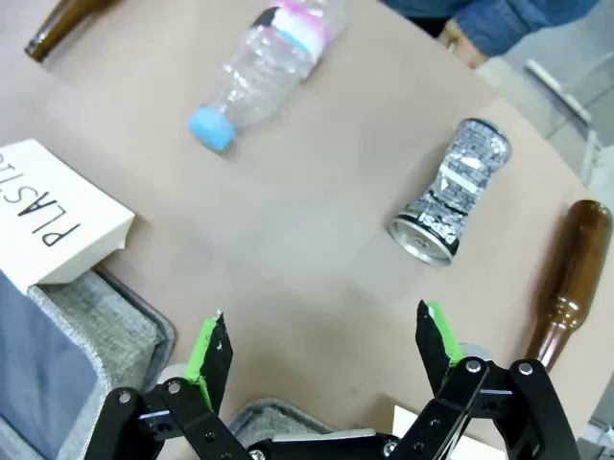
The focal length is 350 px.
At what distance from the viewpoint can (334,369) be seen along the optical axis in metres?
0.235

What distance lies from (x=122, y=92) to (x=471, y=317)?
13.56 inches

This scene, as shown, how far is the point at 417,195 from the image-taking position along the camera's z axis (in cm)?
25.0

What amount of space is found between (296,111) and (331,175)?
58 millimetres

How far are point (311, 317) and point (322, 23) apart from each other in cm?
24.2

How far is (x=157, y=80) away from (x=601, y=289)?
0.447 m

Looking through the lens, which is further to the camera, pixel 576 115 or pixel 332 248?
pixel 576 115

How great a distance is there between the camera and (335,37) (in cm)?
26.3

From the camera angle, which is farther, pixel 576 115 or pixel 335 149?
pixel 576 115

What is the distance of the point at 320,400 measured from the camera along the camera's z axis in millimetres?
232

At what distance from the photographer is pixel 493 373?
89 millimetres

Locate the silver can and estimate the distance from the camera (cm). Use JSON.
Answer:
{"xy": [449, 204], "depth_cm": 22.8}

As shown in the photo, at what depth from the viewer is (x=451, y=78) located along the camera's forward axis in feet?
0.850

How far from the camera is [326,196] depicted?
0.822 ft

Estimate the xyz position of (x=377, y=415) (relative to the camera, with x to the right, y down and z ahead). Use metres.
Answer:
(0.056, 0.128, 0.230)

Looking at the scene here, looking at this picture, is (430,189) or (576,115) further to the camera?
(576,115)

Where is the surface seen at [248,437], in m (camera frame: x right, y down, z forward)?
(-0.036, 0.135, 0.211)

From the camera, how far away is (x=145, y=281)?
0.796 feet
